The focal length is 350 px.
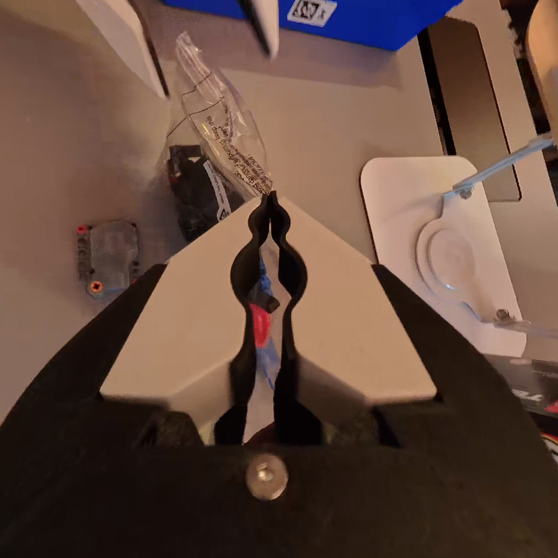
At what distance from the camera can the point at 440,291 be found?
35.4cm

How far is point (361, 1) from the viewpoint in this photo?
0.295 metres

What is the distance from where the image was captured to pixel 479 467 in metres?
0.060

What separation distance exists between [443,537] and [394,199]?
339mm

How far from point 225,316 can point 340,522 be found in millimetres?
43

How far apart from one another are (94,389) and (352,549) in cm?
4.8

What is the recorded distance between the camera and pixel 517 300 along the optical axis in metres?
0.404

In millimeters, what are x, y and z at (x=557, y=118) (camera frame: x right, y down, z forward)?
(175, -103, 214)

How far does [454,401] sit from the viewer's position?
0.221 ft

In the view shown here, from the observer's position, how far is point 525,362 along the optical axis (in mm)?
219

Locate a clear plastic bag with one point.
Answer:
(214, 120)

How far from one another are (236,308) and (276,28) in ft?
0.369

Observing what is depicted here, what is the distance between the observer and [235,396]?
77 mm

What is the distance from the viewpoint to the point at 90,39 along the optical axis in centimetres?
26.0

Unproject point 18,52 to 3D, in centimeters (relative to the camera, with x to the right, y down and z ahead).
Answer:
(-19.6, -17.2, 23.9)
